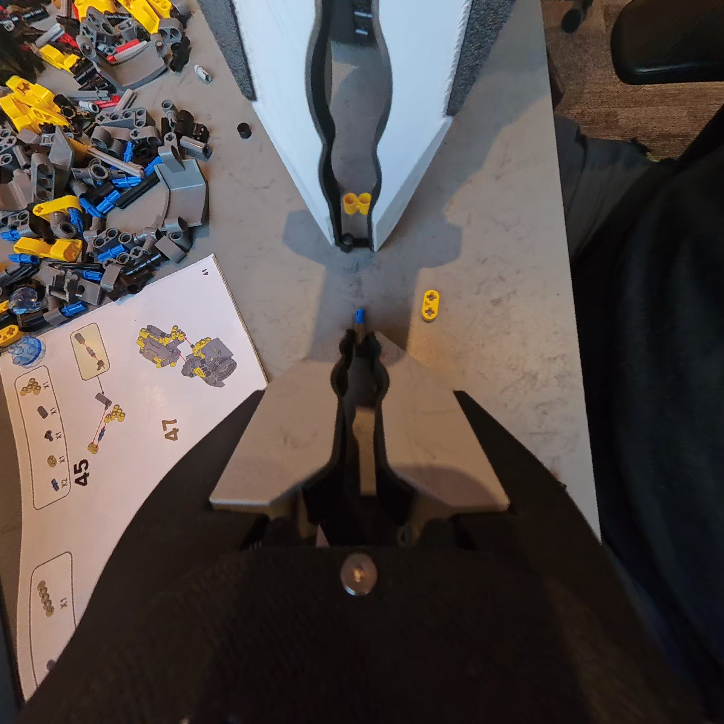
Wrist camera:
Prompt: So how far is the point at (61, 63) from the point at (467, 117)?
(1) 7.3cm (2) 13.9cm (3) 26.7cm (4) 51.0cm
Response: 3

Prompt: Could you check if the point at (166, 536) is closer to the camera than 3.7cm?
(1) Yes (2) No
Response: 2

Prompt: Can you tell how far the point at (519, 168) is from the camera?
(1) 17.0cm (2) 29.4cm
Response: 1

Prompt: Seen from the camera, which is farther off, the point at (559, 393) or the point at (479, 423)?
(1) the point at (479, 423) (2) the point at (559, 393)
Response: 2

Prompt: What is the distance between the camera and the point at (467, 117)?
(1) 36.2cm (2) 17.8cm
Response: 2

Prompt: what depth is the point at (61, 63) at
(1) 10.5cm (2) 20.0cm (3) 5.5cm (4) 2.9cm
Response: 2

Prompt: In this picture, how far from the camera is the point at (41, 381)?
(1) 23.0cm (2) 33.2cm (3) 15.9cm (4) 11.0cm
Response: 3

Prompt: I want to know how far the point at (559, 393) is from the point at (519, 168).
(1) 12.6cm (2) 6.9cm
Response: 1

